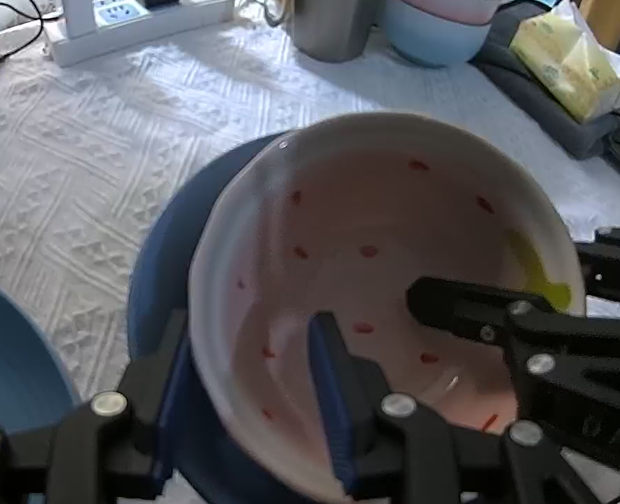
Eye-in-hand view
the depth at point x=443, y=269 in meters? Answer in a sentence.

It's roughly 0.153 m from the lens.

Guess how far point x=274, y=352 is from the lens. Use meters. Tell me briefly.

0.139 m from the camera.

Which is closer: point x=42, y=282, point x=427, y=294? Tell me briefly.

Point x=427, y=294, it seems.

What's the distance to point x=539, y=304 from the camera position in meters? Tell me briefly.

Approximately 0.115 m.

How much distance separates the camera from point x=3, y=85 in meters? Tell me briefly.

Somewhere near 0.265 m.

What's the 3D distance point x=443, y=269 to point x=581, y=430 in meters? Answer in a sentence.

It's about 0.087 m.

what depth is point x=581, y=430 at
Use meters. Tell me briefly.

0.073 m from the camera.

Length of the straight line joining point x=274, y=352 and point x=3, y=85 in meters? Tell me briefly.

Looks like 0.315 m.

